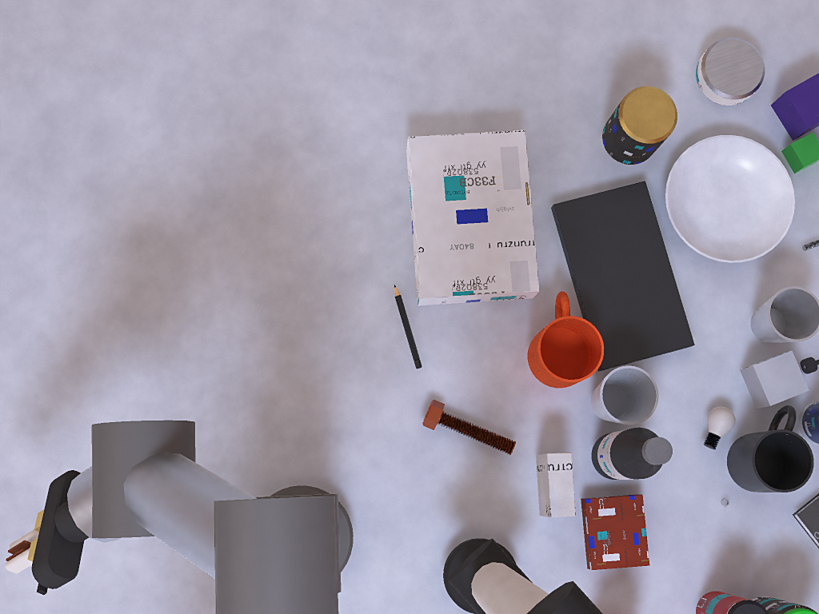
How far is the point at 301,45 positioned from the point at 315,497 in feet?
2.73

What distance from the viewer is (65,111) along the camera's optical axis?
5.266 ft

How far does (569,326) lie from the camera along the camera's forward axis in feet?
5.15

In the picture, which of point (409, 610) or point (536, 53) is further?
point (536, 53)

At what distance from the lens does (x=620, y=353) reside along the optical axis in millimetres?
1570

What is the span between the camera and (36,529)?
1258 millimetres

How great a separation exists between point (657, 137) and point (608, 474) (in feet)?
1.38

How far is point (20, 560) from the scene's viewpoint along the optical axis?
1.26m

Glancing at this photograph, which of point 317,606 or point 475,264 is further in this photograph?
point 475,264

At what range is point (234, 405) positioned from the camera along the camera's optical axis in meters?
1.56

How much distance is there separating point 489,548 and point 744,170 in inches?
24.66

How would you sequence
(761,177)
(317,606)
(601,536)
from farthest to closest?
(761,177) > (601,536) > (317,606)

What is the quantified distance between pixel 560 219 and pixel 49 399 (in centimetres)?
69.0

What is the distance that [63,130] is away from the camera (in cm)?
160.1

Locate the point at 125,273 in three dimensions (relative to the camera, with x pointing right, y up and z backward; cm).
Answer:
(-36.5, 4.4, -157.8)

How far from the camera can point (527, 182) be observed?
155.8 cm

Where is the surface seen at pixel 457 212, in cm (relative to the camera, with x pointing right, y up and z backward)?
(6.1, 11.9, -154.8)
